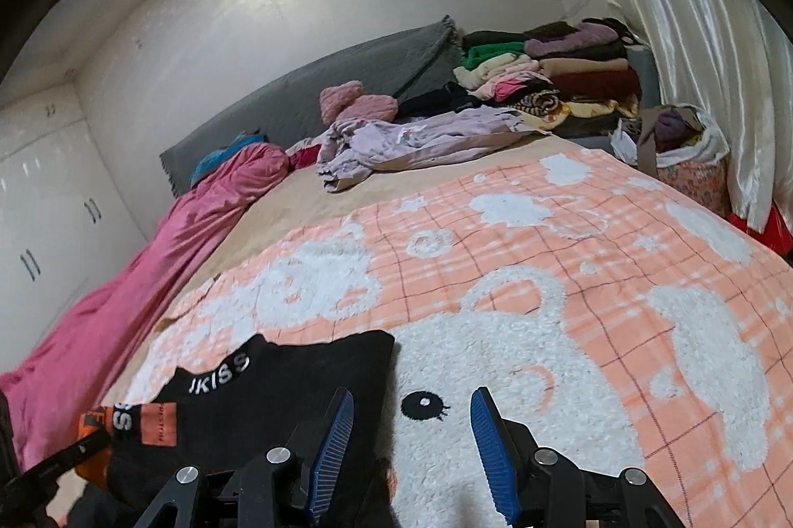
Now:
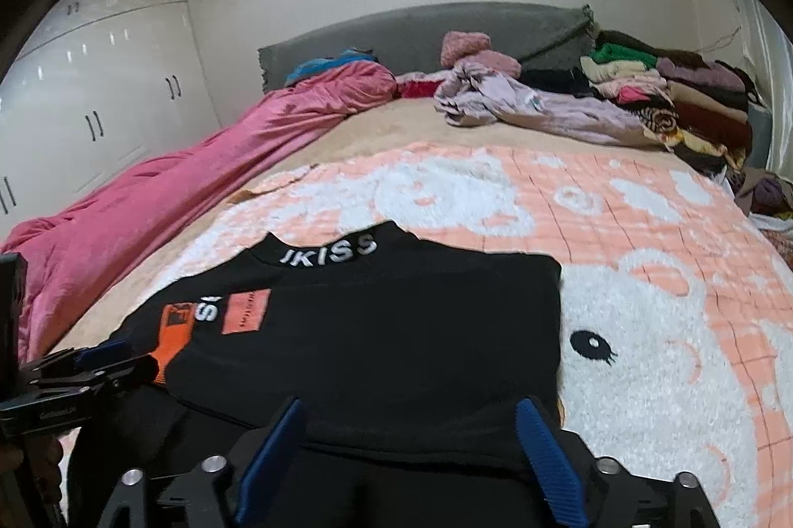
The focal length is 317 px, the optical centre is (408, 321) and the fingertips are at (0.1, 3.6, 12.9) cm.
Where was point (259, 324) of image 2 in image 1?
[175, 441]
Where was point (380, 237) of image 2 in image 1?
[252, 351]
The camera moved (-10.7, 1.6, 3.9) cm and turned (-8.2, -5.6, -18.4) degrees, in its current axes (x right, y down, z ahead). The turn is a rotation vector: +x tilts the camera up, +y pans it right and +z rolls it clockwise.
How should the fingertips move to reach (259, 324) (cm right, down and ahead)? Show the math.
Same point in image 1: (175, 441)
Lens distortion: too large to triangulate
Depth by eye ≈ 23.3 cm
Right of the camera ≈ -11.9 cm
Down from the camera ≈ 0.3 cm
From the fingertips = (right, down, depth) - fingertips = (-11.9, 0.3, 23.3) - (0.1, 3.6, 12.9) = (-12.0, -3.3, 10.4) cm
If I closed now, would that point be between the fingertips? no
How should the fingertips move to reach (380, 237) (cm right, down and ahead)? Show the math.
Same point in image 1: (252, 351)
Lens distortion: too large to triangulate
Depth by eye ≈ 28.2 cm
Right of the camera ≈ -2.6 cm
Down from the camera ≈ -7.7 cm
From the fingertips = (right, down, depth) - fingertips = (-2.6, -7.7, 28.2) - (0.1, 3.6, 12.9) = (-2.7, -11.3, 15.3) cm
If I closed now, would that point be between the fingertips? no
